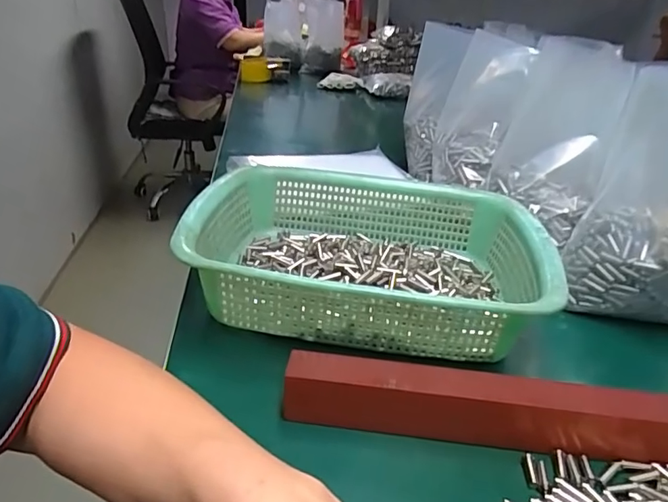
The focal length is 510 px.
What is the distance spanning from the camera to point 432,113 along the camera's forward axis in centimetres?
77.7

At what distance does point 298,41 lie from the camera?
1.649 metres

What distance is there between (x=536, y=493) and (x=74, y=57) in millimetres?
2480

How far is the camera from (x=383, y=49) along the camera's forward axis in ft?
4.974

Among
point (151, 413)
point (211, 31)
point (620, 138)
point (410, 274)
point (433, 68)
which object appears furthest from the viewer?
point (211, 31)

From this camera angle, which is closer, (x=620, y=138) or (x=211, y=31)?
(x=620, y=138)

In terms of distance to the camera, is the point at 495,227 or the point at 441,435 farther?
the point at 495,227

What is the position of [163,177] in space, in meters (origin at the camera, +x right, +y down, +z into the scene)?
(-0.893, -0.383, 2.656)

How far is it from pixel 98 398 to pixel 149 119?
2185mm

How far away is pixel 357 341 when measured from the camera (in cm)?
38.5

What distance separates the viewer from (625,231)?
1.452ft

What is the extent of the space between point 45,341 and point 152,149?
222.3 cm

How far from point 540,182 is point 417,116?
28.8 centimetres

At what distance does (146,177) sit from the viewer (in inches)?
105.42

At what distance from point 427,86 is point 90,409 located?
67.6cm

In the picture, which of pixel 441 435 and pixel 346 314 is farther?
pixel 346 314

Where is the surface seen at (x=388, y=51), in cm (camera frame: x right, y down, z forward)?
(16.2, -59.2, 150.7)

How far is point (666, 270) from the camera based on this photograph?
1.362 ft

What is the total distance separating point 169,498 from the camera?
23.7 cm

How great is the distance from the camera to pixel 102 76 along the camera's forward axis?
217.9 cm

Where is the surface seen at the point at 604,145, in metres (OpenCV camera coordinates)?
(0.266, -0.103, 0.499)

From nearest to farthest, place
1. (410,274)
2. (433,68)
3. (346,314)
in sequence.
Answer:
1. (346,314)
2. (410,274)
3. (433,68)

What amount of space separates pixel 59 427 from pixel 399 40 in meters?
1.444
